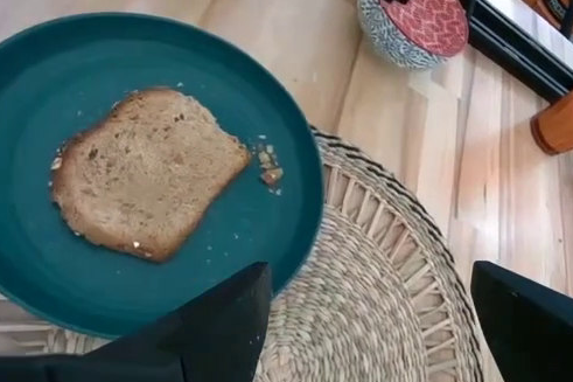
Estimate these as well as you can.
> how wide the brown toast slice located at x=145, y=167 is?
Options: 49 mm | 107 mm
107 mm
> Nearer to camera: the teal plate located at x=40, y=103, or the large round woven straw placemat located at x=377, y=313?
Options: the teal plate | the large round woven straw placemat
the teal plate
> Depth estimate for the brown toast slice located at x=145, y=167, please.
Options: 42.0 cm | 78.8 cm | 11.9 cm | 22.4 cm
22.4 cm
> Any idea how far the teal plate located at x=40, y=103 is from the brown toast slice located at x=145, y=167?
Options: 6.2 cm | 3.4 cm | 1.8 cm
6.2 cm
